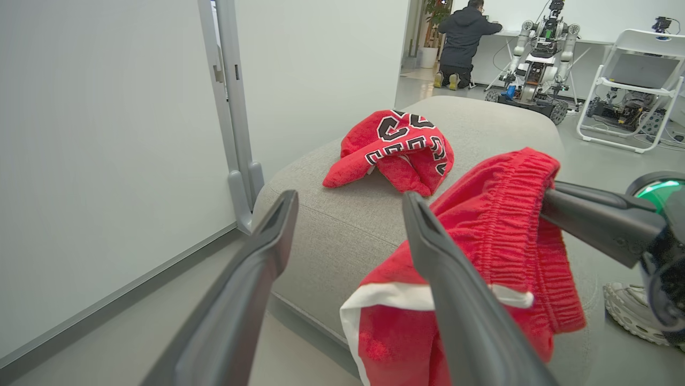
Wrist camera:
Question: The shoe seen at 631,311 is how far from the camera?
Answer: 59.1 centimeters

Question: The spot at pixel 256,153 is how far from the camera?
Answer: 74.7 centimeters

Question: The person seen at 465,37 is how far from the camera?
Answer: 314.1 centimeters

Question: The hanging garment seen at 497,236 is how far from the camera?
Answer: 11.8 centimeters

